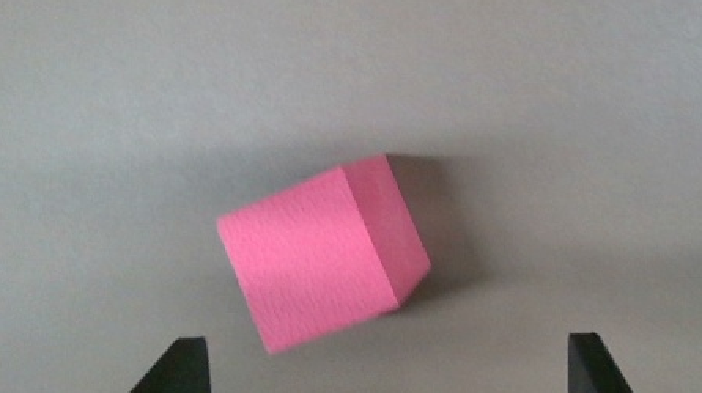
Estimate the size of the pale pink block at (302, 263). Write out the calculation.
Physical span ≈ 8.0 cm
Edge pixels: (242, 288), (411, 219)
Apparent span = √((411 − 242)² + (288 − 219)²) = 183 px
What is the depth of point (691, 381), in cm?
26.7
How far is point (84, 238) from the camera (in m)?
0.34
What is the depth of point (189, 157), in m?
0.32
